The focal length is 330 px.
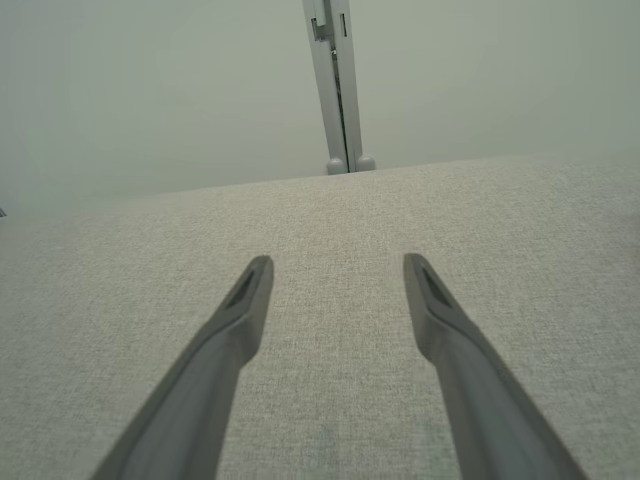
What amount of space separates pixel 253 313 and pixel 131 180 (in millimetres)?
873

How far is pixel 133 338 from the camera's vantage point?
0.219 meters

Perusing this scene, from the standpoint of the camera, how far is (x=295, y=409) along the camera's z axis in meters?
0.165

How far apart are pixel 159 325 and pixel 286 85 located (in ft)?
1.813

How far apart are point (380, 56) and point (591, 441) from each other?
0.620 m

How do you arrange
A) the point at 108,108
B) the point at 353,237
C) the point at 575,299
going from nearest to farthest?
1. the point at 575,299
2. the point at 353,237
3. the point at 108,108

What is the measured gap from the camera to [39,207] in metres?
0.895

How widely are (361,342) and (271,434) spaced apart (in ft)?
0.218

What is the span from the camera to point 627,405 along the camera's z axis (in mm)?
141

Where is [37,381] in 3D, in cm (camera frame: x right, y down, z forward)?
(-18.0, 9.0, 20.4)

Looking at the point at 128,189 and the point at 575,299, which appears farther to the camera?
the point at 128,189

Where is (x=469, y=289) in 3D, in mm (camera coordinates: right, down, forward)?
(94, 32, 205)

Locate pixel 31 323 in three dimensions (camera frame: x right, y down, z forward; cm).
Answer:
(-22.3, 6.5, 24.8)

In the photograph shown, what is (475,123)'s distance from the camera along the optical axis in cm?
63.6

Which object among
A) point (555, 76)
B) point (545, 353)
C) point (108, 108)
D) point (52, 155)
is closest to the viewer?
point (545, 353)

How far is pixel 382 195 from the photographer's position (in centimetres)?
32.1

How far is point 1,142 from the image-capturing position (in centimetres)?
77.9

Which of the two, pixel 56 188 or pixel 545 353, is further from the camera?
pixel 56 188

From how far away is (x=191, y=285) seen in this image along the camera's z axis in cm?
25.2

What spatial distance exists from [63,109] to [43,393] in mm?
757

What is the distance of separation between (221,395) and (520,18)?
701mm

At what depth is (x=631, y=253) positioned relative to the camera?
21.0cm

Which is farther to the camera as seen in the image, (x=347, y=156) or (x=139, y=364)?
(x=347, y=156)
